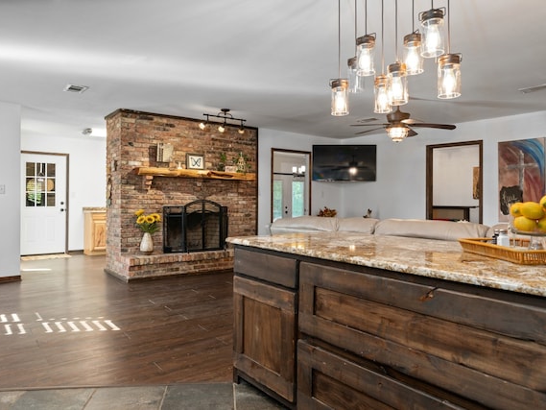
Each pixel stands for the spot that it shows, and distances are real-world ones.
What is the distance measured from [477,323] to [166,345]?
91.8 inches

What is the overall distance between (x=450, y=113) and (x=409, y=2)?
12.7 feet

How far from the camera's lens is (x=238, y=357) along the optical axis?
2.34 meters

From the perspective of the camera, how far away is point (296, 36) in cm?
320

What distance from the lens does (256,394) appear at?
7.43 feet

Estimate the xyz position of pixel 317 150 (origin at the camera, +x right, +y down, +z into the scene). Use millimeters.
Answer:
(861, -1073, 7984)

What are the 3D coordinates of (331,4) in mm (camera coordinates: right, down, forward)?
(386, -1328, 2697)

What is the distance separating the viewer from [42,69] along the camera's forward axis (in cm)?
393

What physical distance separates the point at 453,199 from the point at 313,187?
11.1 ft

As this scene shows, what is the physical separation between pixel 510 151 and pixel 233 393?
5.83 m

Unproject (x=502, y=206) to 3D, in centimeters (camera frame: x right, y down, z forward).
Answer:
(352, 3, 634)

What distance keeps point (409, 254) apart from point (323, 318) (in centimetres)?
47

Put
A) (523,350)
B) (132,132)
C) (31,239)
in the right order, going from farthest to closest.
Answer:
1. (31,239)
2. (132,132)
3. (523,350)

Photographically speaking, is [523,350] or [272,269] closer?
[523,350]

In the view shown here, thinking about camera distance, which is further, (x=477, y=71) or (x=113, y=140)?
(x=113, y=140)

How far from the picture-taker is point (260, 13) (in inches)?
110

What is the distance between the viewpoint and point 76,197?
810cm

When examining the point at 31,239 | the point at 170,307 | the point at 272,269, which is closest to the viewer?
the point at 272,269

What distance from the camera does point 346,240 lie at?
91.9 inches

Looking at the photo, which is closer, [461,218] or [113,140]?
[113,140]

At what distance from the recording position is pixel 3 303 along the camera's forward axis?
4.12 m

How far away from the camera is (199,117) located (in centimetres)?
620

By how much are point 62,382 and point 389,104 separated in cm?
263
